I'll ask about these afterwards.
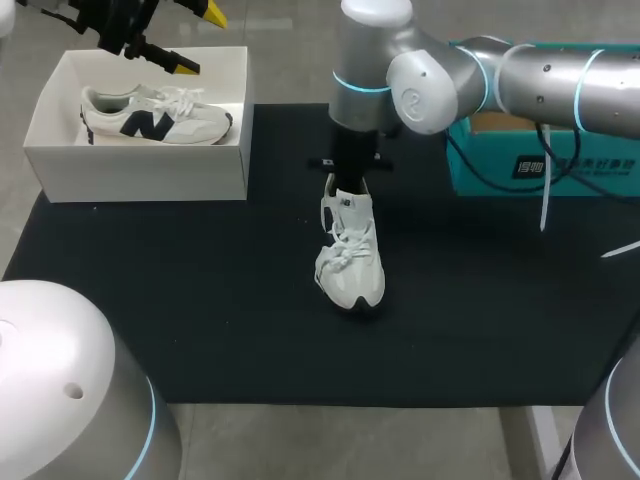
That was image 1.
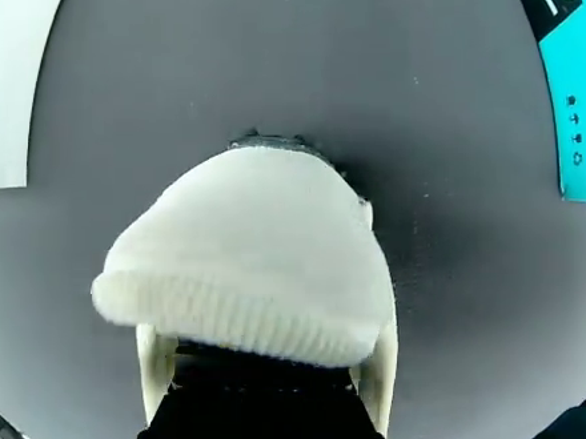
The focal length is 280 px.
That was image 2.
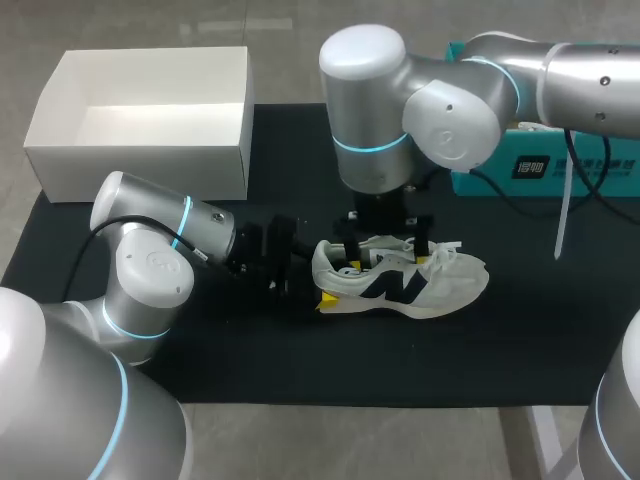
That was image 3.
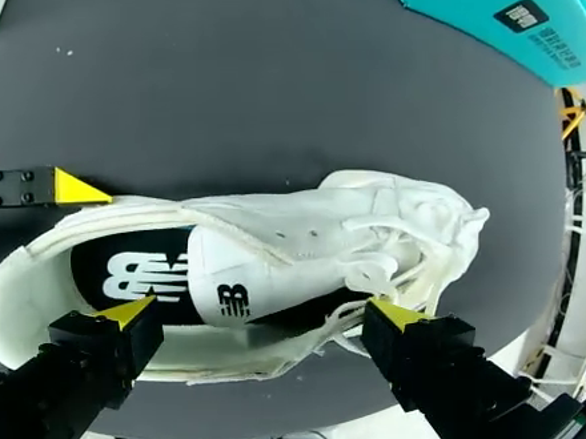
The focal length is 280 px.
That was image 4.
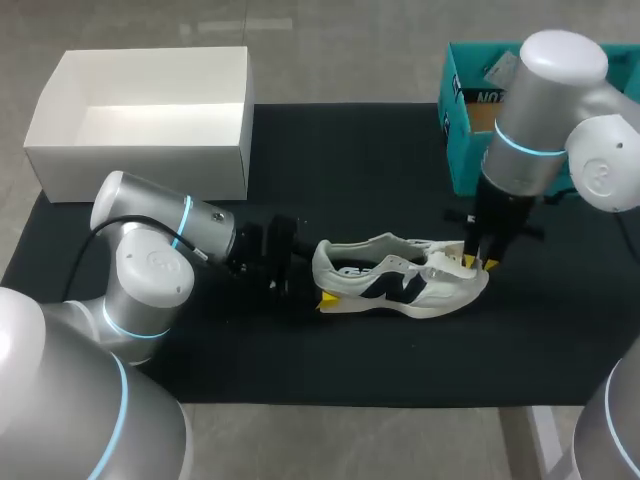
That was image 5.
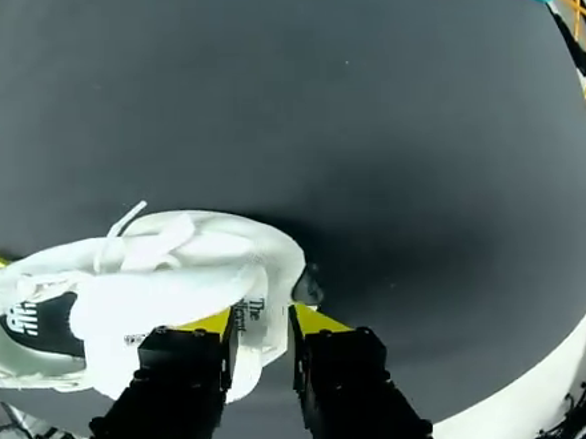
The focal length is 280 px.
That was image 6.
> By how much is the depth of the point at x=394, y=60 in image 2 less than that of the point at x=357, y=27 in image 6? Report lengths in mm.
23 mm.
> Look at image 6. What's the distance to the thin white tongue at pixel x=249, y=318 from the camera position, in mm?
120 mm.
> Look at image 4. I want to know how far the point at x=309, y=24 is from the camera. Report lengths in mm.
182 mm.
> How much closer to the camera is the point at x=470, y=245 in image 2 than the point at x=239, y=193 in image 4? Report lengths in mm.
34 mm.
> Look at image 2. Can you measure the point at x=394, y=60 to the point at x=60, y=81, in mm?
225 mm.
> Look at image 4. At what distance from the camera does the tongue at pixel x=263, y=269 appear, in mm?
125 mm.
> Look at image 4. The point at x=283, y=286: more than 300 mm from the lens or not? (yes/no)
No.
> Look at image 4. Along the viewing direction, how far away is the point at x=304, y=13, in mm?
180 mm.
